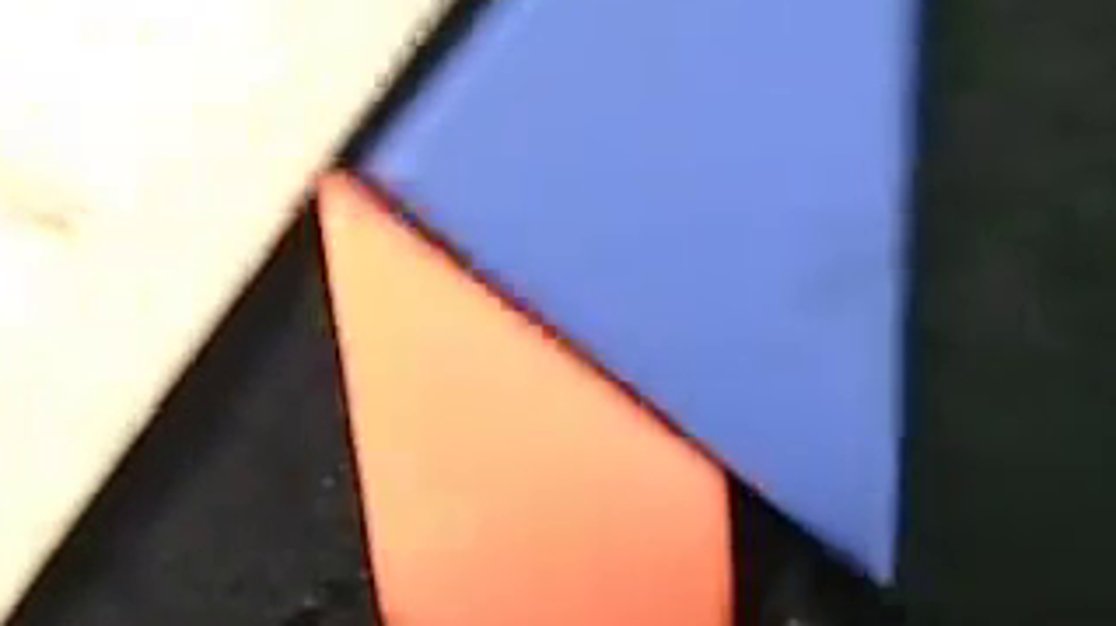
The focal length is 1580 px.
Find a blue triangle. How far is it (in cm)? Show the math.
Pixel: (662, 141)
Edge pixels: (443, 65), (915, 87)
Size in the image = √((915 - 443)² + (87 - 65)²) = 473 px
Real size ≈ 3.0 cm
Distance = focal length · real size / size in the image = 1580 · 3.0 / 473 = 10.0 cm
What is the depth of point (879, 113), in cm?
10.2
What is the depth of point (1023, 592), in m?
0.123
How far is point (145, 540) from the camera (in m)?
0.121
